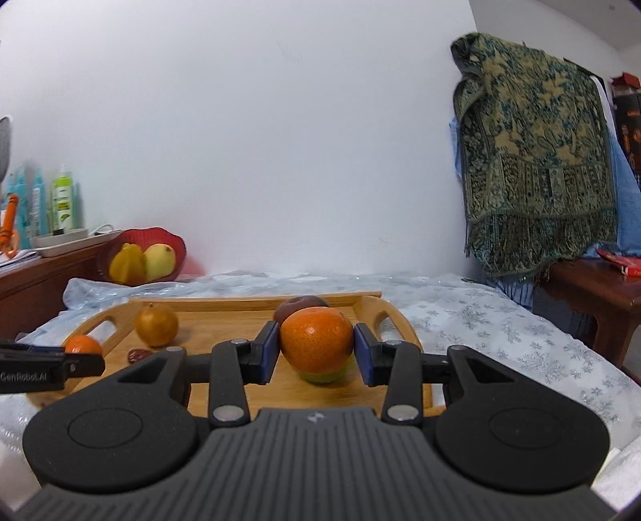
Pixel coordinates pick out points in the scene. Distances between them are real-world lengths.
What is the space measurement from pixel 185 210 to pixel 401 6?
83.8 cm

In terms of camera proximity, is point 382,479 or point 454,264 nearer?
point 382,479

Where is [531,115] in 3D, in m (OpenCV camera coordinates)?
(0.565, -0.373, 0.573)

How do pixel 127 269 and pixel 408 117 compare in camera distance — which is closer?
pixel 127 269

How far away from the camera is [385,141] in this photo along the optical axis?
68.8 cm

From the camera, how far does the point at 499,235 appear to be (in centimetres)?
55.9

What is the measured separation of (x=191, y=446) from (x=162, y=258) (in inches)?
23.13

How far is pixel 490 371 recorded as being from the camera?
74mm

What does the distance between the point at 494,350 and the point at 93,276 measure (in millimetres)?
764

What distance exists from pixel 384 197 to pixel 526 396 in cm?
69.4

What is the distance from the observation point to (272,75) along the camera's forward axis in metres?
0.655

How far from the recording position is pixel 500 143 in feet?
1.858

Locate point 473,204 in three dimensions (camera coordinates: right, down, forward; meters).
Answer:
(0.385, -0.128, 0.658)

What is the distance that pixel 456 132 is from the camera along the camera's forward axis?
653 mm

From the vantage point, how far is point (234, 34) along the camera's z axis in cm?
62.5

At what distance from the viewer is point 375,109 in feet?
2.205

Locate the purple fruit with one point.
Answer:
(296, 306)

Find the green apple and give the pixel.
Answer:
[322,378]

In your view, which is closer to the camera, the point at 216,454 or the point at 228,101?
the point at 216,454
